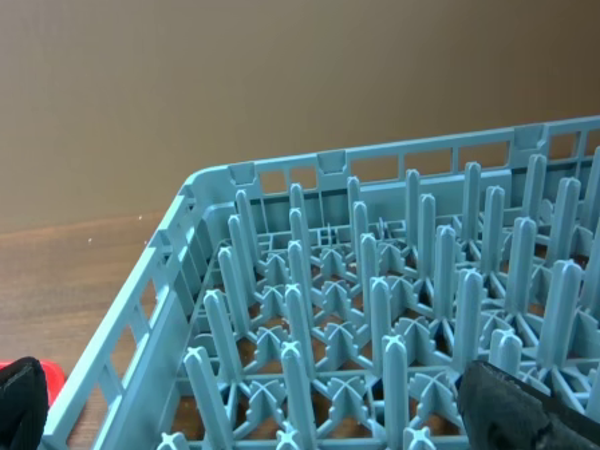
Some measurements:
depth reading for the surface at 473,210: 40.9 centimeters.
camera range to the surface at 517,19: 51.8 centimeters.
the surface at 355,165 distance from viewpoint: 45.9 centimeters.
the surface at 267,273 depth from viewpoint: 41.7 centimeters.
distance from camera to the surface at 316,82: 54.4 centimeters.
